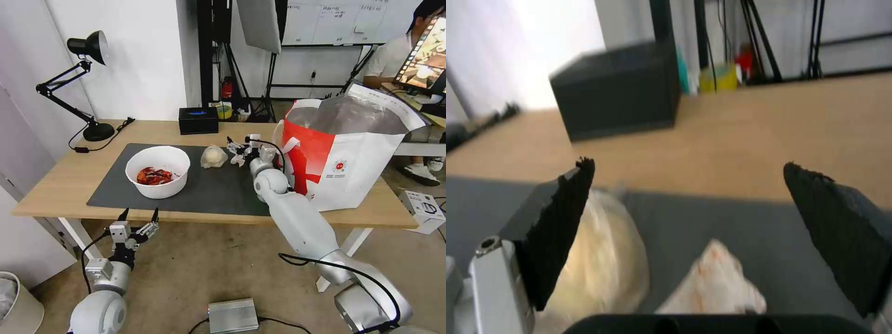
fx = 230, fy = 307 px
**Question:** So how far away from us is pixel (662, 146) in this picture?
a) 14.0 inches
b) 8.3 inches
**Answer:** a) 14.0 inches

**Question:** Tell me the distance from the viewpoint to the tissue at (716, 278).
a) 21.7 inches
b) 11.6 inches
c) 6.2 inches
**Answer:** c) 6.2 inches

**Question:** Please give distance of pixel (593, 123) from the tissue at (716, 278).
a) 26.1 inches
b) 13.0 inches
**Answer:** b) 13.0 inches

